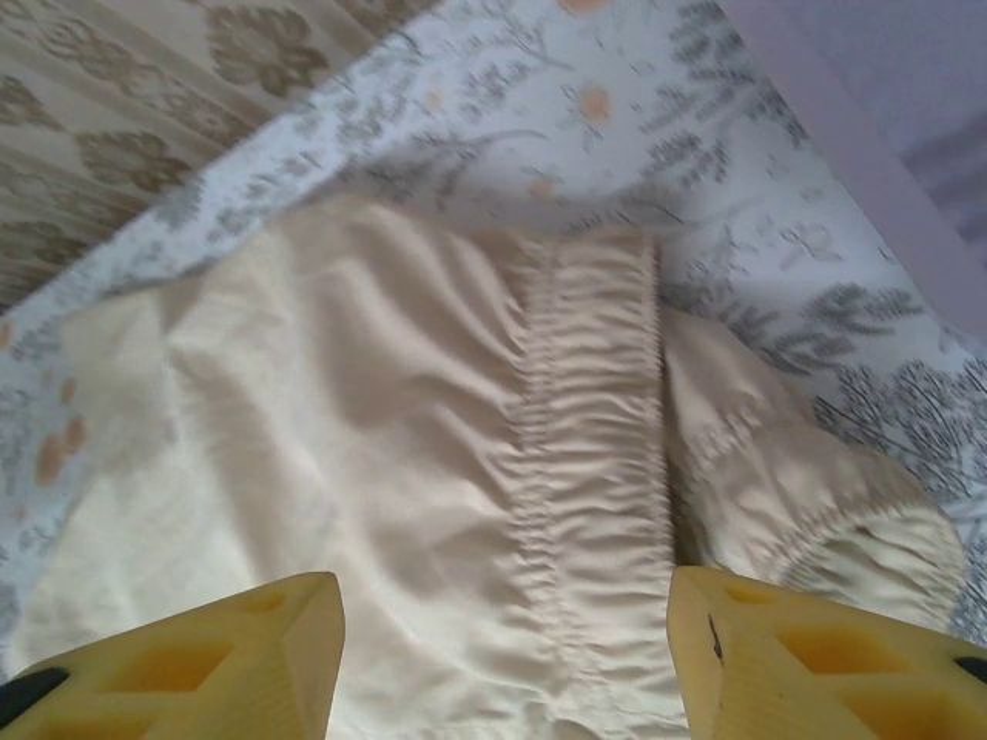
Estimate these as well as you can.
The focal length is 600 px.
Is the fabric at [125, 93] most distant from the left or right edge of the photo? right
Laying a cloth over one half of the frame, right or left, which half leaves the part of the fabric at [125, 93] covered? left
